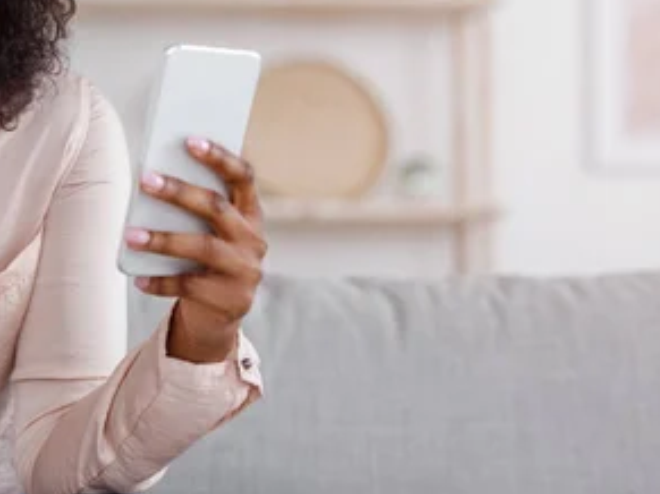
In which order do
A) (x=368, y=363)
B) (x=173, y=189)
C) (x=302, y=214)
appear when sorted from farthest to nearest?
(x=302, y=214) → (x=368, y=363) → (x=173, y=189)

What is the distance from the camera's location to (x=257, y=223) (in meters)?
1.31

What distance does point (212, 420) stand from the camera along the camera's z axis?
53.2 inches

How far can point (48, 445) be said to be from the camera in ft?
4.68

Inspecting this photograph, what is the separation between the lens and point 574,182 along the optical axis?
159 inches

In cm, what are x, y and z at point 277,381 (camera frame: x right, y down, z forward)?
(-5, 14, 184)

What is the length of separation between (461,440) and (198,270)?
0.64 metres

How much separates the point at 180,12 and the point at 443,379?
216 centimetres

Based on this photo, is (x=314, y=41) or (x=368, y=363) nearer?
(x=368, y=363)

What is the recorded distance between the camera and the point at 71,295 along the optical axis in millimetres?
1504

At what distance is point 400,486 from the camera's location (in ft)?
6.01

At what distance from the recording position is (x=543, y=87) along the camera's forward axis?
4.02m

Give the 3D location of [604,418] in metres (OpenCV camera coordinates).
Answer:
(0.29, 0.18, 1.90)

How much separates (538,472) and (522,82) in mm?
2248

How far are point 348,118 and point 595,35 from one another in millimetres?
598

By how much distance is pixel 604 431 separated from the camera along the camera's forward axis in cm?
189

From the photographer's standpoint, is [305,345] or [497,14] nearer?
[305,345]

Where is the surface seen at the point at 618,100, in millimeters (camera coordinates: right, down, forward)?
(645, -329, 4042)

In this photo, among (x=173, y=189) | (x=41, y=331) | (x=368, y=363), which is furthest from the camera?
(x=368, y=363)

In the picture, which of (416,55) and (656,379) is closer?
(656,379)

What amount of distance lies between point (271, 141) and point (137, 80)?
0.32 meters

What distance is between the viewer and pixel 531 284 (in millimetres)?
1981

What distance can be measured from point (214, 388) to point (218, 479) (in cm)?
48
